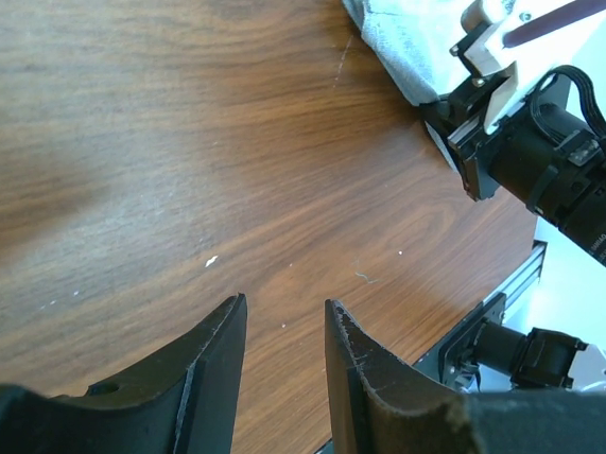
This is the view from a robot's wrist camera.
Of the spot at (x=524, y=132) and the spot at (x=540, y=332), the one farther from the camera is the spot at (x=540, y=332).
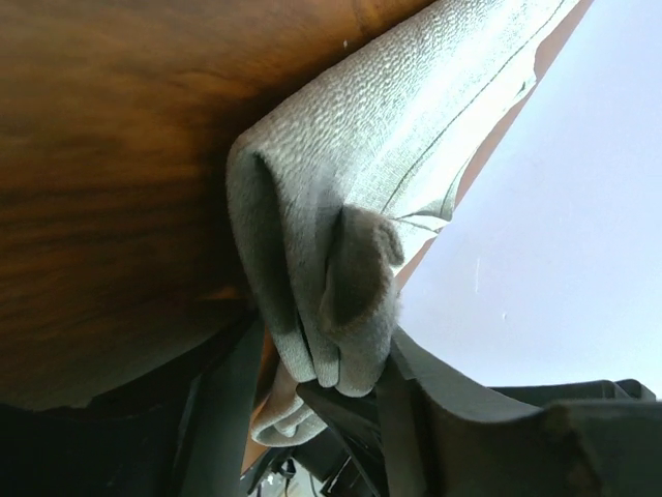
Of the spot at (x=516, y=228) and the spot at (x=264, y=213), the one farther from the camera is the spot at (x=516, y=228).
